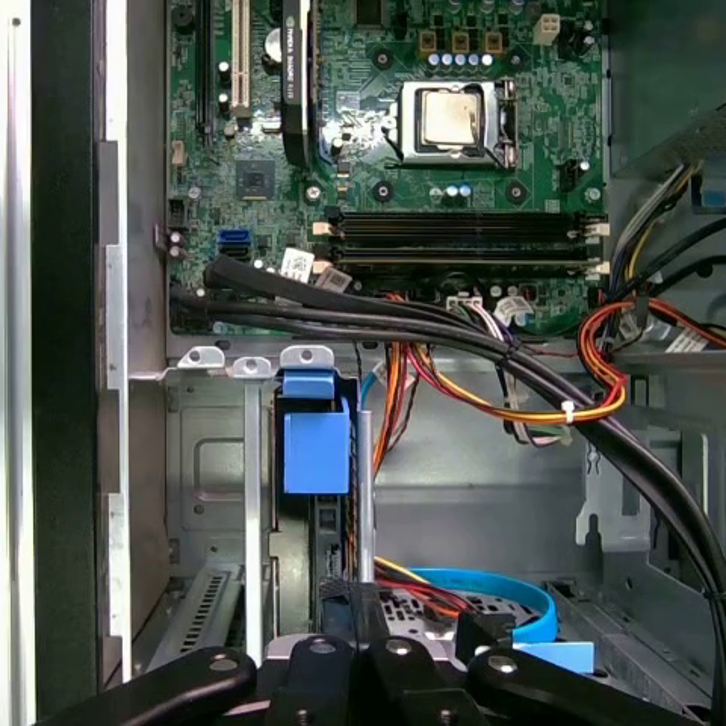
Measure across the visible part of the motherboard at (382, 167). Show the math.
Real size ≈ 24.3 cm
Edge pixels: (170, 167), (602, 167)
Size in pixels = 602 - 170 = 432 px
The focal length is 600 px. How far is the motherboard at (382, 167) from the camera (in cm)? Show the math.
Distance = focal length × real size / size in pixels = 600 × 24.3 / 432 = 33.8 cm
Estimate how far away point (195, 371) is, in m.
0.197
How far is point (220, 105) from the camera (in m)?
0.323
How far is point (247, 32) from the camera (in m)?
0.322
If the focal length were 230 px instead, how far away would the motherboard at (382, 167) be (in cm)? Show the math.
Distance = focal length × real size / size in pixels = 230 × 24.3 / 432 = 12.9 cm
